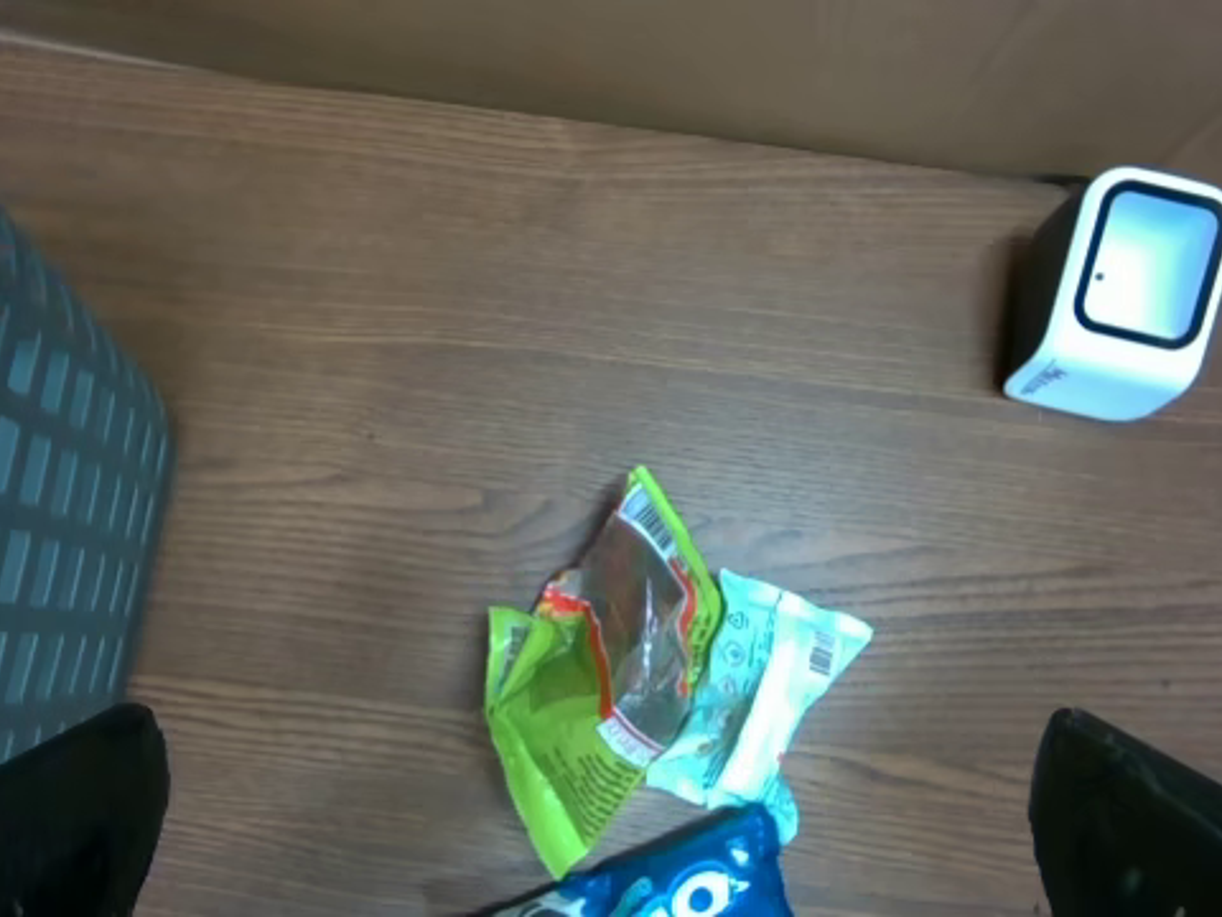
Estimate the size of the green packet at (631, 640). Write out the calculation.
Actual span ≈ 14.4 cm
Endpoints: (504, 766), (706, 568)
Span in pixels = √((706 − 504)² + (766 − 568)²) = 283 px
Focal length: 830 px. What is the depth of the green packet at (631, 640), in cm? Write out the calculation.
Depth = focal length × actual span ÷ span in pixels = 830 × 14.4 ÷ 283 = 42.2 cm
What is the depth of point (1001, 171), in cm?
55.5
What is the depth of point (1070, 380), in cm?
47.9
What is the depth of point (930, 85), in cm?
49.3
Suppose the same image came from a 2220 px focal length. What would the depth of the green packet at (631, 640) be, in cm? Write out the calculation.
Depth = focal length × actual span ÷ span in pixels = 2220 × 14.4 ÷ 283 = 113.0 cm
